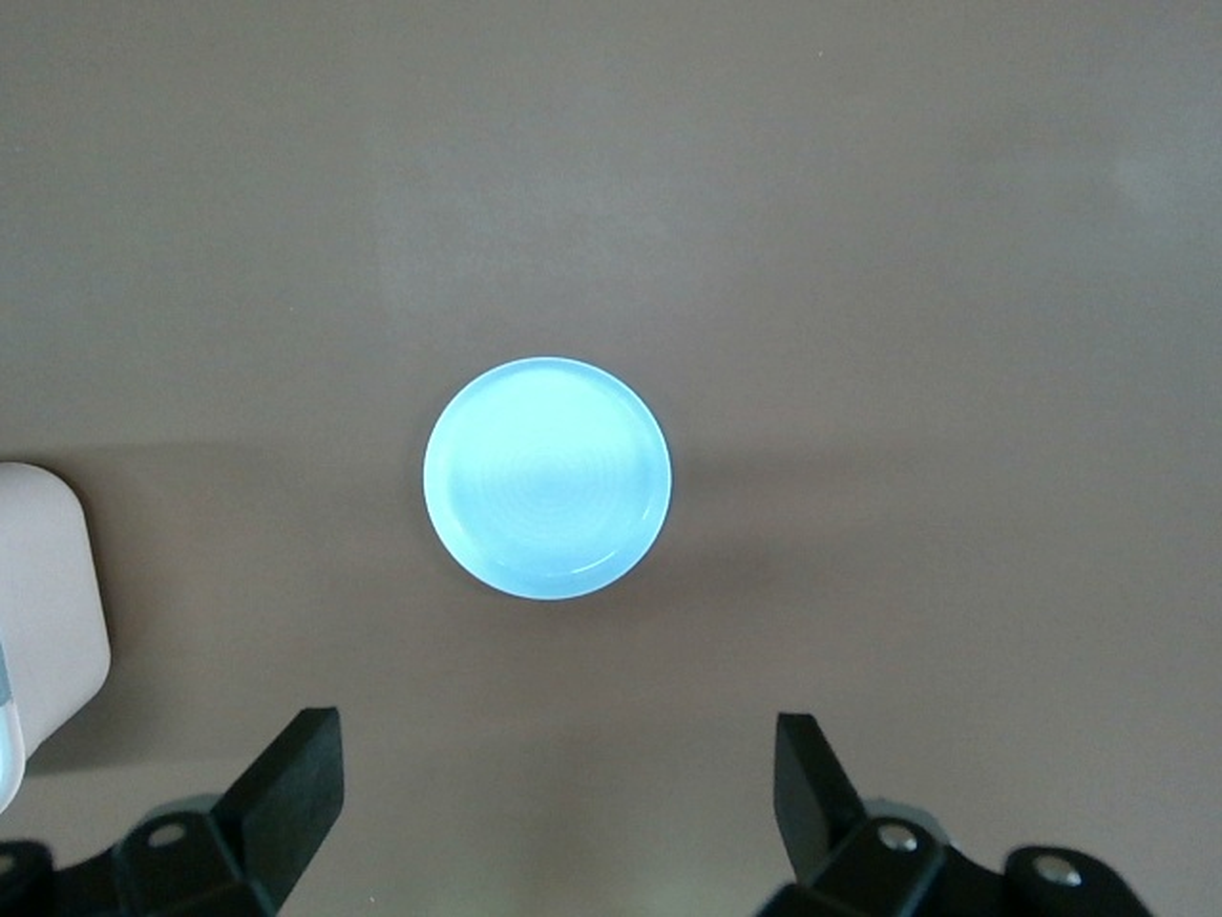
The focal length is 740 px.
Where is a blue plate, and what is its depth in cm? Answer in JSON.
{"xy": [545, 457], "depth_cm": 56.8}
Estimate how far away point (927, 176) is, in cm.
54.8
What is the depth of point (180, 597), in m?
0.57
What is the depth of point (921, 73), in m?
0.54
